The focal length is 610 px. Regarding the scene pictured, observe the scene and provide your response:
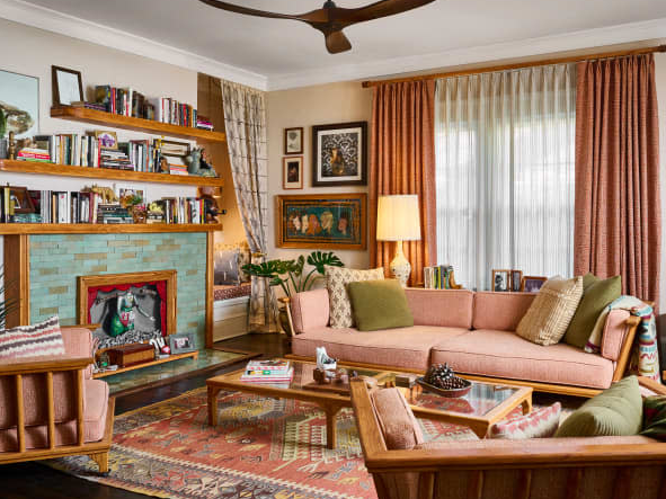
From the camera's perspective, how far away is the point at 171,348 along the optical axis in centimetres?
542

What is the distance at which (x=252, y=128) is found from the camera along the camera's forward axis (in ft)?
22.0

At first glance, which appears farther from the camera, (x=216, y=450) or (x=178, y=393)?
(x=178, y=393)

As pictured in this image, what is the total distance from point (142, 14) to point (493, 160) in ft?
10.6

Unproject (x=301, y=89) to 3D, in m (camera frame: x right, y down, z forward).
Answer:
(-0.35, -1.77, 6.69)

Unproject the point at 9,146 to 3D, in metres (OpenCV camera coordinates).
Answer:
(-2.29, -0.73, 4.34)

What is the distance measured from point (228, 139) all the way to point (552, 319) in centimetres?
378

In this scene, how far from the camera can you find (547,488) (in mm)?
1420

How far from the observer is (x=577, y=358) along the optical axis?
3.93 meters

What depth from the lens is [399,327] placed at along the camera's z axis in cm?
496

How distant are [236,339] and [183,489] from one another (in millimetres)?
3682

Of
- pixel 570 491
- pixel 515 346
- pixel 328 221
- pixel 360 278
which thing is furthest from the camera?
pixel 328 221

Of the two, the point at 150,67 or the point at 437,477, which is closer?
the point at 437,477

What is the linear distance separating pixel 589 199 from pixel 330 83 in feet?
9.72

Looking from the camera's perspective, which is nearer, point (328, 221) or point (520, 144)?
point (520, 144)

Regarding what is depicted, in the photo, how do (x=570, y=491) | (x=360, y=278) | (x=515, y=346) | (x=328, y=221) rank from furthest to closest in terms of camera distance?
(x=328, y=221) > (x=360, y=278) > (x=515, y=346) > (x=570, y=491)

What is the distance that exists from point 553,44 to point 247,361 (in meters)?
3.91

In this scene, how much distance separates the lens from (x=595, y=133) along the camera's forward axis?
16.4 ft

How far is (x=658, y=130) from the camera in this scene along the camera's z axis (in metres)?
4.81

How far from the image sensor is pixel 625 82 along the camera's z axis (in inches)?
191

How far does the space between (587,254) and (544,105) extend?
1.36 metres

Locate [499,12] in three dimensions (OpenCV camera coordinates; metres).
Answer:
(1.29, -1.83, 4.62)

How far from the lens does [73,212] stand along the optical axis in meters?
4.73
